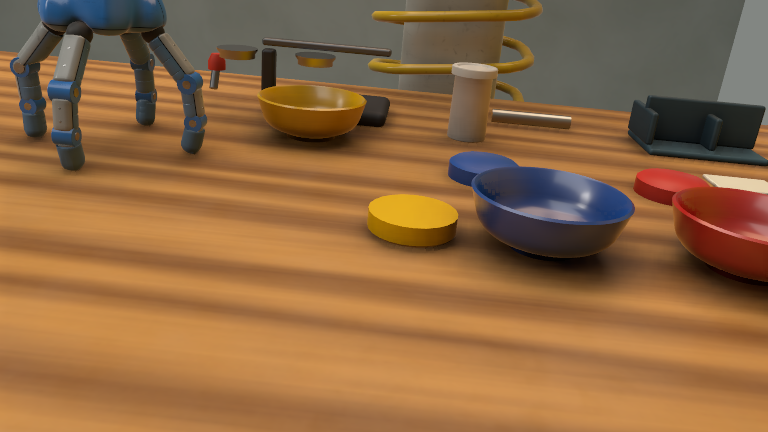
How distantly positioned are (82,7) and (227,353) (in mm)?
337

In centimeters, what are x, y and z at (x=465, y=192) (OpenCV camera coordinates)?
(6.9, -2.0, 55.7)

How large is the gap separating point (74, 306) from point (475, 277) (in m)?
0.230

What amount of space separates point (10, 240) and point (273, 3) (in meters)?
2.978

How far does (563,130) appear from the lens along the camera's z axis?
0.792m

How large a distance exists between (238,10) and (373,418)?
10.486 feet

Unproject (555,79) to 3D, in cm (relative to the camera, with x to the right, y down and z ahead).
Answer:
(84.2, -67.0, 322.0)

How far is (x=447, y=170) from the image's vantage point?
609 millimetres

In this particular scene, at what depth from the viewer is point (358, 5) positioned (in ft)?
10.347

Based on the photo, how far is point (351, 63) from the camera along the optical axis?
3.259 metres

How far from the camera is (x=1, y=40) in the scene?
333.8 centimetres

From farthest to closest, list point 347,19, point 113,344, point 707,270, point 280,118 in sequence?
1. point 347,19
2. point 280,118
3. point 707,270
4. point 113,344

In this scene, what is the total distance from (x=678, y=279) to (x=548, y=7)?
9.561 feet

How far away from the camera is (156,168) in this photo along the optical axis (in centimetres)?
54.8

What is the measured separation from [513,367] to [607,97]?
3.160m

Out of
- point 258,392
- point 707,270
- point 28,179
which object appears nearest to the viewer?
point 258,392

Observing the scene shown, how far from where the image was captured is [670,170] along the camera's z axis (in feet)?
2.012

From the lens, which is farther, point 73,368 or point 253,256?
point 253,256

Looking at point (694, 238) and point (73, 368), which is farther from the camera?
point (694, 238)

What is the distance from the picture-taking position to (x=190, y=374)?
11.74 inches

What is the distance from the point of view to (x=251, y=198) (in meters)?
0.504

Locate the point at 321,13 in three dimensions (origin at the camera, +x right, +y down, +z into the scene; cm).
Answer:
(-30.3, -98.2, 318.0)

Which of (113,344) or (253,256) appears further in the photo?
(253,256)
